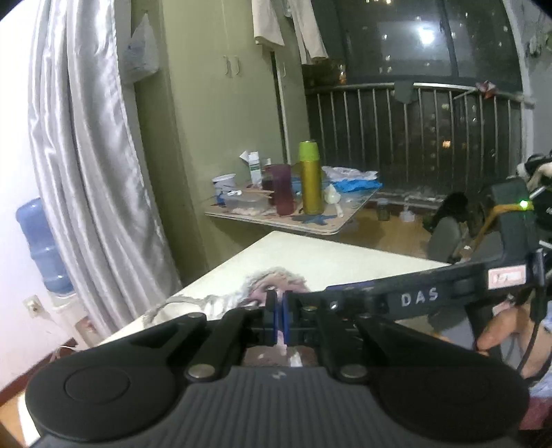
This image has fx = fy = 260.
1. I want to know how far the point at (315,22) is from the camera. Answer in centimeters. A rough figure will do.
The distance from the camera to the point at (315,22) comes out to 120 centimetres.
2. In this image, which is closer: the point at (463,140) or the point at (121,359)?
For the point at (463,140) versus the point at (121,359), closer to the camera is the point at (121,359).
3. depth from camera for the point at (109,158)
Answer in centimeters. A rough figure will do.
The point at (109,158) has a depth from the camera of 54 centimetres.
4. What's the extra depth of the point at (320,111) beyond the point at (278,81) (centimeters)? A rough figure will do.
The extra depth of the point at (320,111) over the point at (278,81) is 63 centimetres.
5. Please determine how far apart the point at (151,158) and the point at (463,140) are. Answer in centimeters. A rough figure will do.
Measured in 3D, the distance from the point at (151,158) to the point at (463,140) is 196 centimetres.
